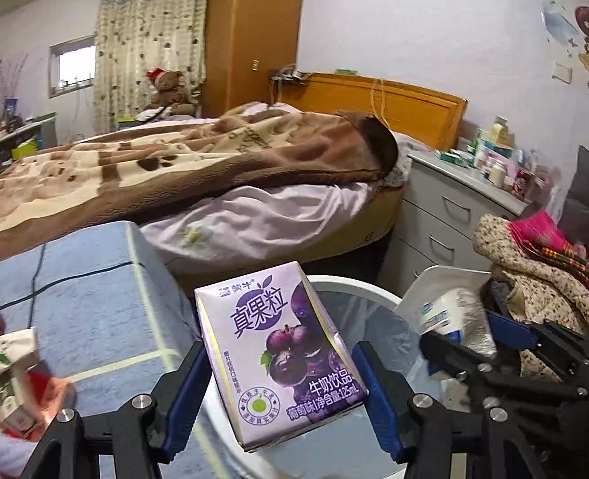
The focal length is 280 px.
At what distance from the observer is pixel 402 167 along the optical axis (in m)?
0.834

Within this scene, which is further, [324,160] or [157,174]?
[324,160]

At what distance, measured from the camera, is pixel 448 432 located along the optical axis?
53 mm

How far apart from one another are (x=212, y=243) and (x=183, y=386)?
0.506 m

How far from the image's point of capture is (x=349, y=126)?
86.8cm

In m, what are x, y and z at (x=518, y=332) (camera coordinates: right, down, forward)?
(0.154, 0.056, 0.135)

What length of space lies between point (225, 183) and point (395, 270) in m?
0.662

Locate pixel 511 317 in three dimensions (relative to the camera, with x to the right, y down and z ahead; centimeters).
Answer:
(43.2, 13.5, 40.8)

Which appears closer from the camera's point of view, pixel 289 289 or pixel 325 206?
pixel 289 289

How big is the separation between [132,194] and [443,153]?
88.1cm

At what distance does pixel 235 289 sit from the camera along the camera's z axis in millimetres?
113

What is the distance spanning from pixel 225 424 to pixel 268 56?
2.223 m

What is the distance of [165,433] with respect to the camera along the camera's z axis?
0.056 m

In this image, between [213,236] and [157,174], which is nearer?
[213,236]

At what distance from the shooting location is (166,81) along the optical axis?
6.635 feet

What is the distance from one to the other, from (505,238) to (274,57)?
2.004 meters

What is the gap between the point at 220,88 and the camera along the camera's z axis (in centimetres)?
189.8

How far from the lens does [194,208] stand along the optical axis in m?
0.582

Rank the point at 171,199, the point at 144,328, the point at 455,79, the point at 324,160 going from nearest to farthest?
the point at 144,328 < the point at 171,199 < the point at 324,160 < the point at 455,79

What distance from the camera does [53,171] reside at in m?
0.776

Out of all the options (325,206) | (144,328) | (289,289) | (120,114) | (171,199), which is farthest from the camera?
(120,114)

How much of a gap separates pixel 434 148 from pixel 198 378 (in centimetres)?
123.2

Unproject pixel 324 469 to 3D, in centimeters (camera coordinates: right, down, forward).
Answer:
(3.6, 24.3, 22.1)
